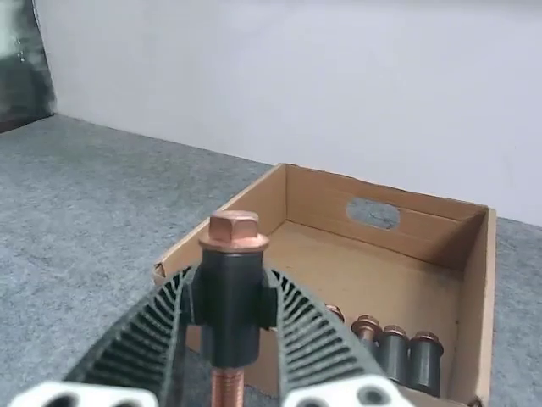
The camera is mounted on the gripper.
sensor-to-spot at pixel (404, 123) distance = 0.43m.
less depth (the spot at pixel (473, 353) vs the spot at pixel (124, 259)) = The spot at pixel (473, 353).
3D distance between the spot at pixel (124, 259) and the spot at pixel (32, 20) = 0.55m.
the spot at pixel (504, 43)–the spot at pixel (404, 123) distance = 0.12m.
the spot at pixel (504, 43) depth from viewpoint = 0.36m.
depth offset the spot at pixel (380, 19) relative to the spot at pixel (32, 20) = -0.26m.
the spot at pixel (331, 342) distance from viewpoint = 0.09m.
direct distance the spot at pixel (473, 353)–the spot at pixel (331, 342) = 0.15m.
